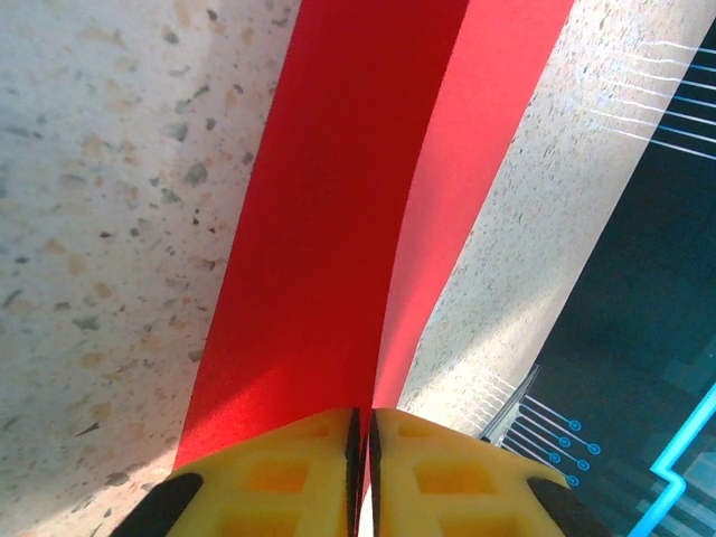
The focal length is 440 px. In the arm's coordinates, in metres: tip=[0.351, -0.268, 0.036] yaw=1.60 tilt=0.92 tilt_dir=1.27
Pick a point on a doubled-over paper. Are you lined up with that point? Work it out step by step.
Doubled-over paper: at (336, 224)
Going straight down, the gripper lands at: (282, 365)
Offset right in the picture ~ 0.008 m
Offset up in the picture ~ 0.044 m
Picture right, in the arm's axes = (cos(yaw), sin(yaw)) = (cos(1.60), sin(1.60)) = (-0.029, 1.000)
Picture up, in the arm's axes = (-sin(yaw), cos(yaw)) = (-1.000, -0.029)
Move = offset right * picture right + offset up * picture up = 0.008 * (-0.029, 1.000) + 0.044 * (-1.000, -0.029) = (-0.044, 0.007) m
Target = tip + move = (0.351, -0.268) + (-0.044, 0.007) = (0.307, -0.261) m
Length of the move = sqrt((-0.044)**2 + 0.007**2) = 0.045 m
Lined up (within 0.02 m)? 0.045 >= 0.02, so no
